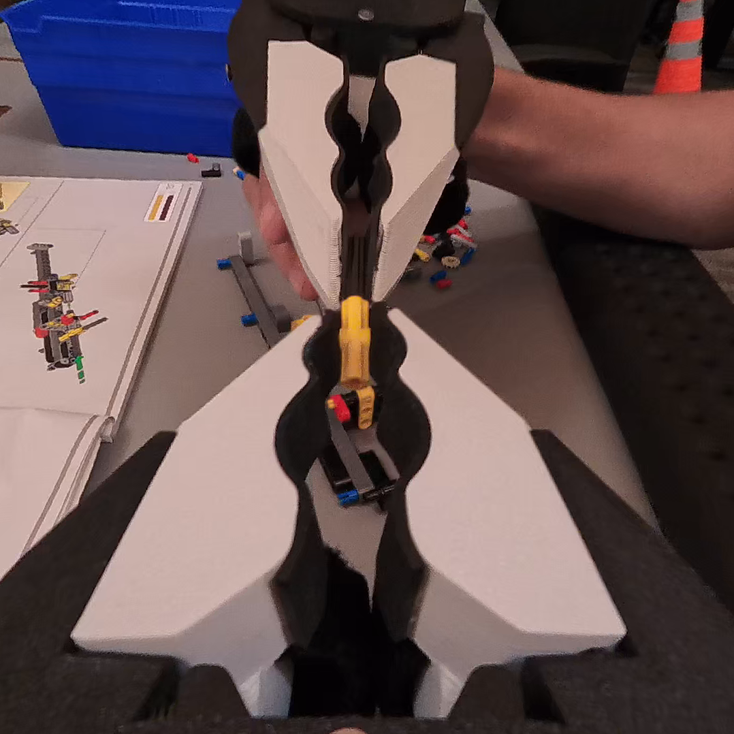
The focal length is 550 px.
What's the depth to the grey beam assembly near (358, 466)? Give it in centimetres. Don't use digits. twenty-four centimetres
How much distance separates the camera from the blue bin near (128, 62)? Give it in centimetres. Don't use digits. forty-four centimetres
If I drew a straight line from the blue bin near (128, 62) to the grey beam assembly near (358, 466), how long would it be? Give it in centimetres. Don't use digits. forty centimetres
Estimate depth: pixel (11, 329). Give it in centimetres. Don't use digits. thirty centimetres
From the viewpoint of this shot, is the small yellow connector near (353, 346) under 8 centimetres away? no
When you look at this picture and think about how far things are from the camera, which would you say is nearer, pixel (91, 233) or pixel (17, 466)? pixel (17, 466)
